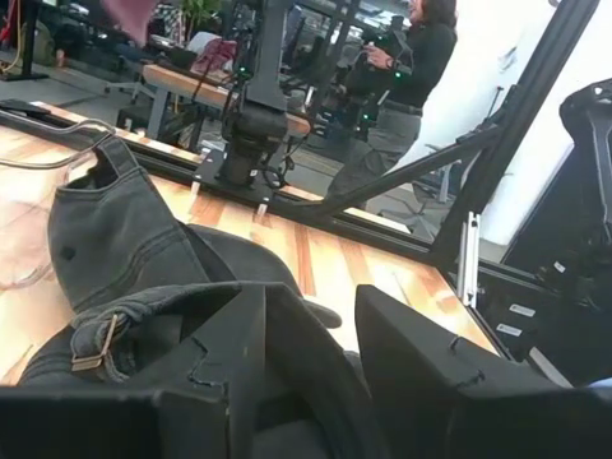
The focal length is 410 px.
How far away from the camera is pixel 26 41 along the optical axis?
3.600 m

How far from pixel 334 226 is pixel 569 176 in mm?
2731

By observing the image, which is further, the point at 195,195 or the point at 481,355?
the point at 195,195

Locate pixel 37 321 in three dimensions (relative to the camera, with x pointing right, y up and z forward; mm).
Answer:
(-193, -67, 281)

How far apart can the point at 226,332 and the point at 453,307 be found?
0.558 metres

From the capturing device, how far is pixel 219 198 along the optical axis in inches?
24.86

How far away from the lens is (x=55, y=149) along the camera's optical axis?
1.845 feet

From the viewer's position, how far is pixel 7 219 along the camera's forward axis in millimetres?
375

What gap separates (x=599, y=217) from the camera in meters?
0.699

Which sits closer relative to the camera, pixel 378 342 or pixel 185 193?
pixel 378 342

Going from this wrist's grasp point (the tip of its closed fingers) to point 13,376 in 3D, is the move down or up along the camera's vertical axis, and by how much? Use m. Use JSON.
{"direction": "down", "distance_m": 0.070}

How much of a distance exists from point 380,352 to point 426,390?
0.064 ft

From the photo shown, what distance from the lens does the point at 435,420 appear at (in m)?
0.067

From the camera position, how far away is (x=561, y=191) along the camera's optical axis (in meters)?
2.830

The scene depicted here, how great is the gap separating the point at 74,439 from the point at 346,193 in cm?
63.2

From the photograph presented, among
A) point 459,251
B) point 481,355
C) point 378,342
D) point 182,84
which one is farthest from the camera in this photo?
point 182,84

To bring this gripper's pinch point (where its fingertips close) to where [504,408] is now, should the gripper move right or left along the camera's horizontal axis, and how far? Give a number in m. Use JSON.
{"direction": "right", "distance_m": 0.022}

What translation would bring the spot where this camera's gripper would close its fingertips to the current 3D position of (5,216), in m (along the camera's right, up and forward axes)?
(-0.295, 0.033, 0.268)

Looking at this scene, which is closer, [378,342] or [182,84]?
[378,342]

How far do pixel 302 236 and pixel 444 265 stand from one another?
24.5 centimetres

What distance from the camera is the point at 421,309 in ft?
1.769

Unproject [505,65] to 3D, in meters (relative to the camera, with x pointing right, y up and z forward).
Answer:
(1.715, 1.416, 3.689)

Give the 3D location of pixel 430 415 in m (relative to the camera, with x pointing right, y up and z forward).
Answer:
(0.020, -0.030, 0.069)

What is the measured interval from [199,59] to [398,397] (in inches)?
87.85

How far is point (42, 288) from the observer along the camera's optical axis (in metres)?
0.312

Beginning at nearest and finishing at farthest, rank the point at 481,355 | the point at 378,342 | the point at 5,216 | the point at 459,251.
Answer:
1. the point at 481,355
2. the point at 378,342
3. the point at 5,216
4. the point at 459,251

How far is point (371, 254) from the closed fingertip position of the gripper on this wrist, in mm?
551
